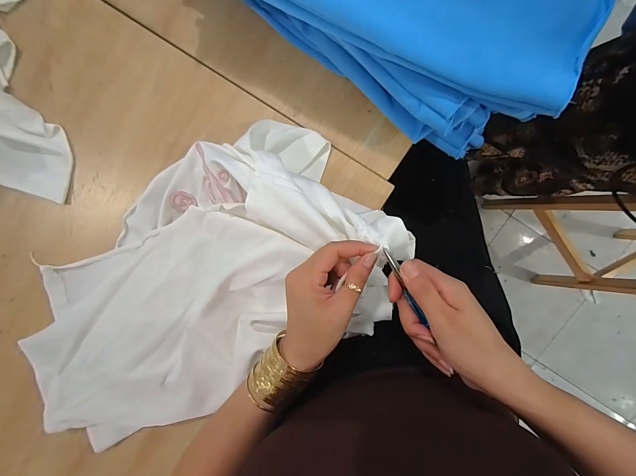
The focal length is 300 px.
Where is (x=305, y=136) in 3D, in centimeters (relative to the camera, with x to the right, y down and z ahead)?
(-1.6, -13.4, 38.6)

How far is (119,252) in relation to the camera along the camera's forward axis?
0.425 metres

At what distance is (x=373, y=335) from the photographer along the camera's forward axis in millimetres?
381

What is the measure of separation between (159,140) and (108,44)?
14.9cm

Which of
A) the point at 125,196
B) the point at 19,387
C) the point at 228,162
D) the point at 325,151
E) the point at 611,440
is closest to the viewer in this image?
the point at 611,440

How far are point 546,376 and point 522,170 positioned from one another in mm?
851

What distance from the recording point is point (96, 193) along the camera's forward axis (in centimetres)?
42.9

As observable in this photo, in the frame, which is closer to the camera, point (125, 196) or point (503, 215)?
point (125, 196)

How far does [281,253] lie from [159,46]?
33.6 centimetres

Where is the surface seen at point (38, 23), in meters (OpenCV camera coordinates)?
(-0.397, -0.305, 0.414)

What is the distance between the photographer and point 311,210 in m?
0.302

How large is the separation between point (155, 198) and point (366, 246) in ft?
1.001

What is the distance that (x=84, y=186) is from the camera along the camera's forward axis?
430 mm

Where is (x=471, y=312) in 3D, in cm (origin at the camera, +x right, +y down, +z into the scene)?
(11.8, 5.7, 22.7)

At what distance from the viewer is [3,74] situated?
1.372ft

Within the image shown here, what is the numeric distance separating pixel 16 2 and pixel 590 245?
1591 mm

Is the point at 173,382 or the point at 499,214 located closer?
the point at 173,382

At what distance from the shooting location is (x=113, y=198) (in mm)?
425

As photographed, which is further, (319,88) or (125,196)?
(125,196)

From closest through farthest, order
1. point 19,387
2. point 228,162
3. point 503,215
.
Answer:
point 228,162, point 19,387, point 503,215

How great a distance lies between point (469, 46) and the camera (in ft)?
0.817

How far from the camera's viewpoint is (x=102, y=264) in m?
0.432

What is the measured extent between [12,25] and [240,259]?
18.72 inches
